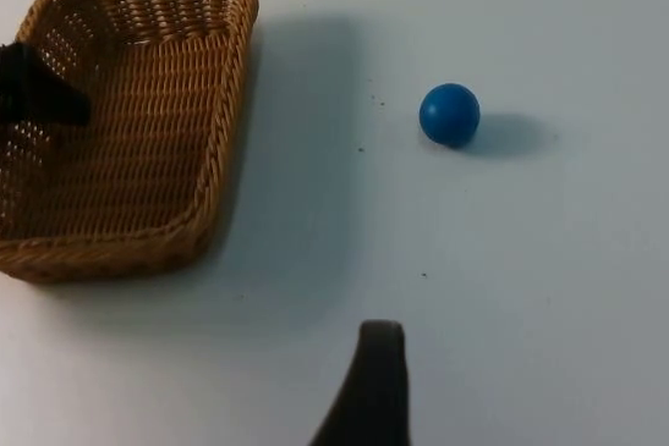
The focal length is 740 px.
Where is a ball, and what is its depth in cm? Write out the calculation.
Position in the image: (449, 114)
Edge pixels: (440, 143), (459, 85)
Apparent size = sqrt((459 - 440)**2 + (143 - 85)**2) = 61 px
Actual size ~ 4.2 cm
Distance = focal length * actual size / apparent size = 740 * 4.2 / 61 = 51.0 cm
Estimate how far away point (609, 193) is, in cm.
48.4
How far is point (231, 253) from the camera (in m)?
0.508
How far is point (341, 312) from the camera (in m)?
0.462
